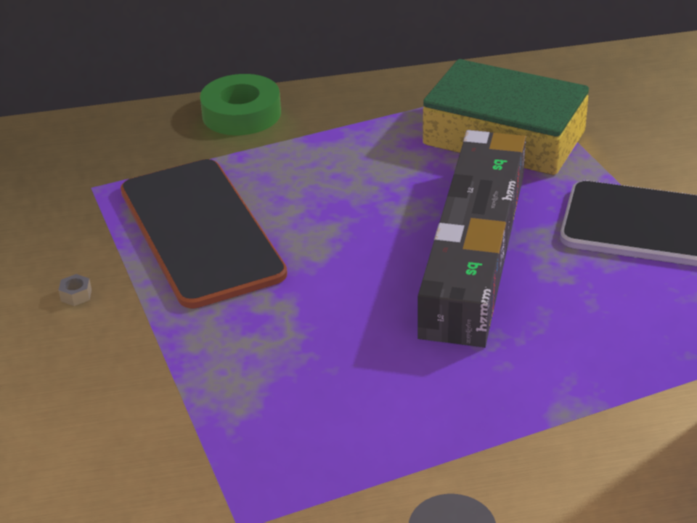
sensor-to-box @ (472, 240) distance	83.7 centimetres
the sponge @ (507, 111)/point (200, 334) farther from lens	the sponge @ (507, 111)
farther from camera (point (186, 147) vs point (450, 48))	point (450, 48)
